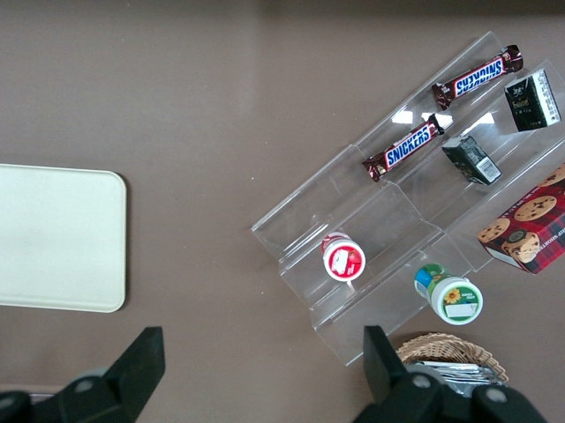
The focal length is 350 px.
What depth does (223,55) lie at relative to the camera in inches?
23.04

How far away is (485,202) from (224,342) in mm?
497

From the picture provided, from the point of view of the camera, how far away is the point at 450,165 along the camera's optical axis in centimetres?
58.4

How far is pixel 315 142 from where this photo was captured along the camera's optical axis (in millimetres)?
597

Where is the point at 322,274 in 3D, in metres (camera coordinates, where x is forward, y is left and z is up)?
(0.596, -0.059, -0.112)

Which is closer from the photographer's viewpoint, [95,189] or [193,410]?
[95,189]

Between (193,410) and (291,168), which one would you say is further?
(193,410)

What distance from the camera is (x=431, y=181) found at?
0.591 m

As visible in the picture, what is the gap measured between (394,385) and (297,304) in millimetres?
544

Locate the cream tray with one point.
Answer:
(53, 238)

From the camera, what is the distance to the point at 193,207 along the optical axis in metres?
0.617

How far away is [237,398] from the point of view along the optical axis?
661mm

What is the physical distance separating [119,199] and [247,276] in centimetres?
26.3

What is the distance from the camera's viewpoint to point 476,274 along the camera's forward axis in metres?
0.606

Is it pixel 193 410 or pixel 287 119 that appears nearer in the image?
pixel 287 119

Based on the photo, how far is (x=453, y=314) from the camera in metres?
0.377

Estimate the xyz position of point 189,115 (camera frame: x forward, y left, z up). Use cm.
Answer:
(59.9, 16.8, 16.1)

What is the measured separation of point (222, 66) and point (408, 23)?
31.1 centimetres
